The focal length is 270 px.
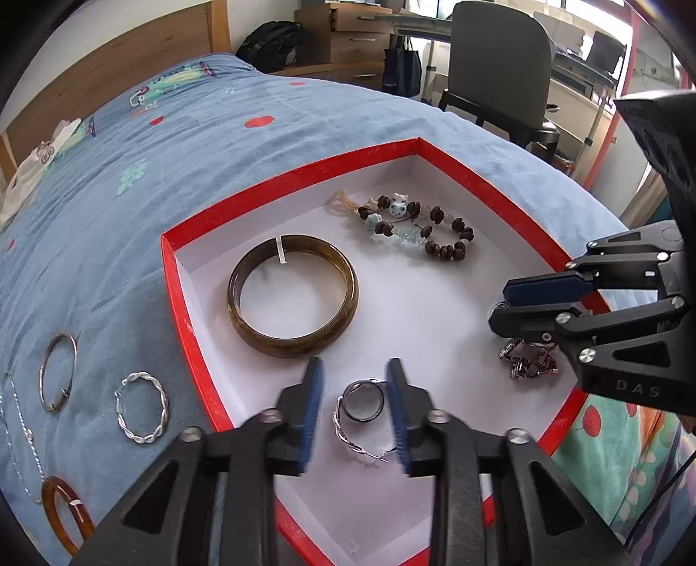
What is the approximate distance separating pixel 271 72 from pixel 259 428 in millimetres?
1534

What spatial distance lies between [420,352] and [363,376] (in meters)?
0.032

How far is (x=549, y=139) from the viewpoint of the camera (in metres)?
0.712

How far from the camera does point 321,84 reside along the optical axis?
47.2 centimetres

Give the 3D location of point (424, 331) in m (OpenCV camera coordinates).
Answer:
(0.038, 0.018, 0.140)

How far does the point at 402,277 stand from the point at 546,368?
0.104 m

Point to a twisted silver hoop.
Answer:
[355,440]

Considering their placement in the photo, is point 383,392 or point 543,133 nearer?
point 383,392

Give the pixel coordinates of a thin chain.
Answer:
(30, 436)

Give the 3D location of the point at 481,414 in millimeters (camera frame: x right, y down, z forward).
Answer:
(65, 60, 116)

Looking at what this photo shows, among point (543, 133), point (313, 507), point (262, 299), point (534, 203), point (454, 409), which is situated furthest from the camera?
point (543, 133)

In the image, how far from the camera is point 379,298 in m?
0.149

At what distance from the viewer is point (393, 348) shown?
0.438ft

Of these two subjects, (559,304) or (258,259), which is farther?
(258,259)

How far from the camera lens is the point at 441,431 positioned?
6.9 cm

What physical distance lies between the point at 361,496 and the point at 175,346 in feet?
0.397

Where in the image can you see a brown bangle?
(292,301)

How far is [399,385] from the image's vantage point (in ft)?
0.314

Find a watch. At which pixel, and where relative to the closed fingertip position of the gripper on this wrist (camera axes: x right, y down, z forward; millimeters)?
(529,366), offset (98, 4, -8)

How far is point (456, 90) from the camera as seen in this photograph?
74.3 centimetres

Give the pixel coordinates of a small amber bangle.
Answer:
(65, 514)

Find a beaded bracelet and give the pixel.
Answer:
(418, 227)

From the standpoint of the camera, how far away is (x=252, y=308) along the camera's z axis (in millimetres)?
142
